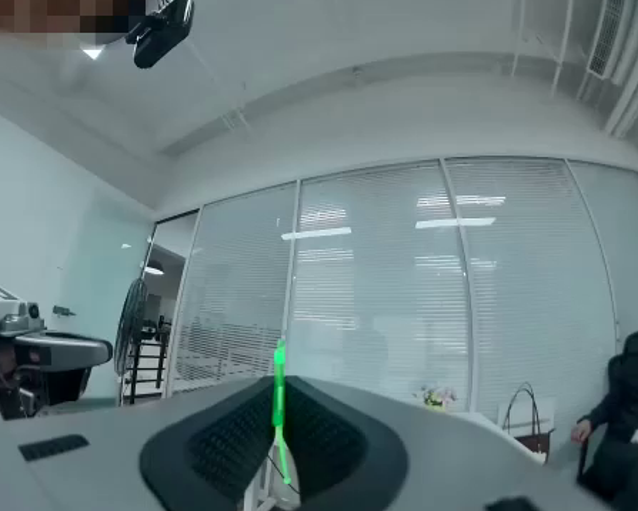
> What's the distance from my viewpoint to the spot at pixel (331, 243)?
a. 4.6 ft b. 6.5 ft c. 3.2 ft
a
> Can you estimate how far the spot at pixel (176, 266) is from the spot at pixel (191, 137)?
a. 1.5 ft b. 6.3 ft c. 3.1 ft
b
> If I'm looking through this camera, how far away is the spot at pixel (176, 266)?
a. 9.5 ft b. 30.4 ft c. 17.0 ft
a
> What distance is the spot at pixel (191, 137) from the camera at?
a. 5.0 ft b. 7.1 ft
b
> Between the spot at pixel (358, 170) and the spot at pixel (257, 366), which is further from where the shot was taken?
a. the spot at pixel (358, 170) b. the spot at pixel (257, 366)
a
